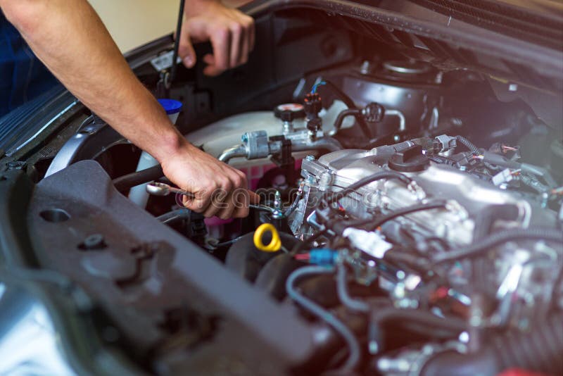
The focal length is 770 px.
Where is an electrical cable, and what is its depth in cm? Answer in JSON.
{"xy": [325, 312], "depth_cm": 81.5}
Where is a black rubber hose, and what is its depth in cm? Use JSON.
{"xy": [389, 216], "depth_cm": 92.2}
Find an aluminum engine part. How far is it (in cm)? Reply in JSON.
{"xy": [402, 196], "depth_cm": 97.3}
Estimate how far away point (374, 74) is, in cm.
142.6
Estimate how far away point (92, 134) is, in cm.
117.4
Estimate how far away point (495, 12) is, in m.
1.08
